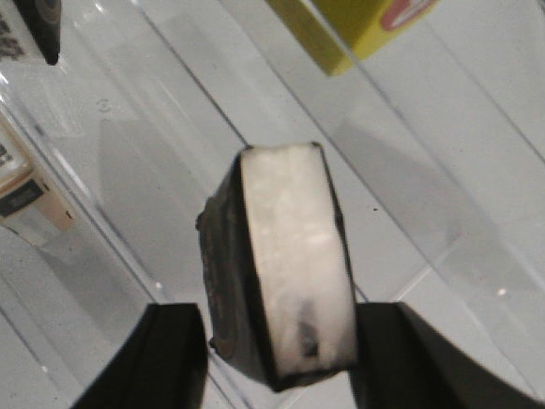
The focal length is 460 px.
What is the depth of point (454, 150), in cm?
31.2
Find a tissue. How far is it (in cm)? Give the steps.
Location: (288, 244)
Endpoints: (261, 147), (291, 388)
Span in pixels = sqrt((291 - 261)**2 + (388 - 147)**2) = 243 px
Actual span ~ 5.4 cm
Distance = focal length * actual span / span in pixels = 460 * 5.4 / 243 = 10.2 cm
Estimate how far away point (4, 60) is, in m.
0.17
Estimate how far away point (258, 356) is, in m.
0.10
